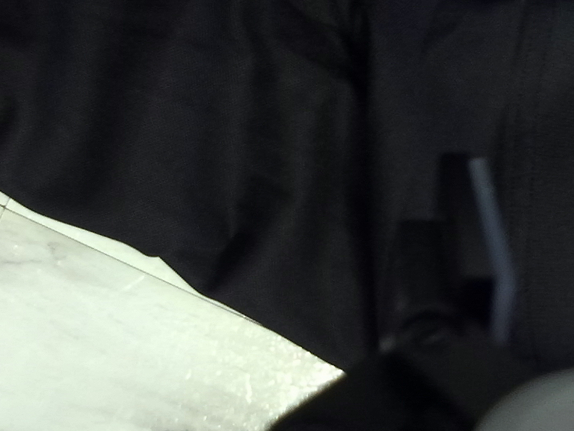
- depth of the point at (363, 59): 26.6 centimetres.
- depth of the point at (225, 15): 26.3 centimetres.
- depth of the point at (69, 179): 27.0 centimetres.
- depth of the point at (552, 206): 26.6 centimetres.
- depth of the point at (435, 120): 26.4 centimetres.
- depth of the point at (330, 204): 27.6 centimetres.
